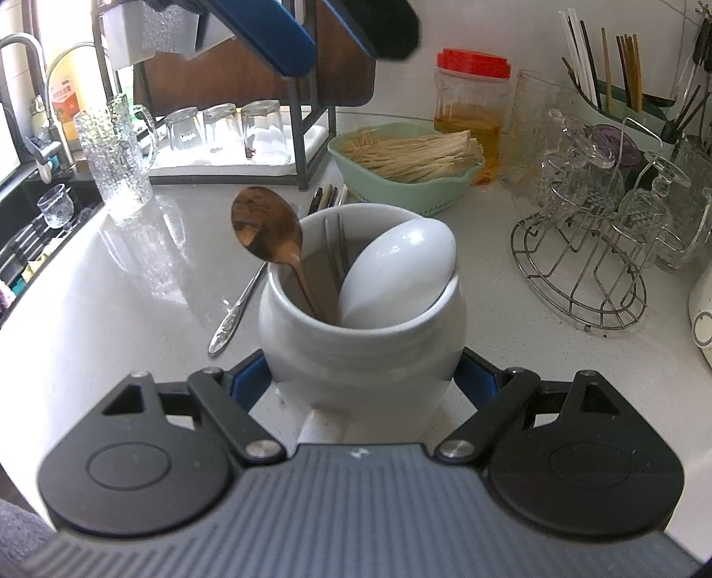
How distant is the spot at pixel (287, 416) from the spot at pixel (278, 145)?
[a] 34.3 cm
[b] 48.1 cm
a
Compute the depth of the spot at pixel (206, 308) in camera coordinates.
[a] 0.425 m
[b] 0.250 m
b
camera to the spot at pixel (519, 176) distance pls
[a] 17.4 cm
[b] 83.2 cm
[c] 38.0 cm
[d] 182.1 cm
c
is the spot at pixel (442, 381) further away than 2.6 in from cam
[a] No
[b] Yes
b
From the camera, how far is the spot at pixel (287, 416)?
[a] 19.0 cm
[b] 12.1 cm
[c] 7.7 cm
a
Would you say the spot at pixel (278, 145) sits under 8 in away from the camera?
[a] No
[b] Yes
a
